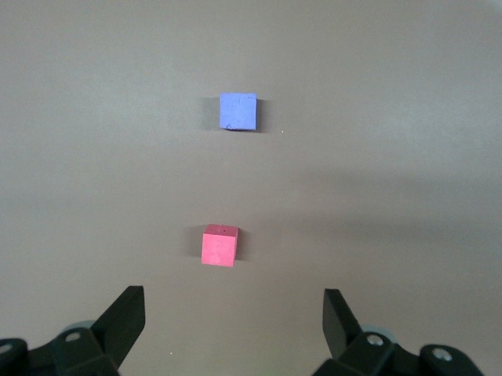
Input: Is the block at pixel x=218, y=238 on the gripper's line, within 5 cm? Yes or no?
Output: No
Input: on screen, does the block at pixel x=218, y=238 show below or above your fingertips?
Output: Above
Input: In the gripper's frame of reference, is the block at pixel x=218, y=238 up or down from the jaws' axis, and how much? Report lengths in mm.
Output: Down: 58 mm
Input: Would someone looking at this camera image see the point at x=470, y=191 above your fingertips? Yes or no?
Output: Yes
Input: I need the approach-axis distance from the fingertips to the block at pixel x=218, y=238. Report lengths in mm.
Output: Around 385 mm
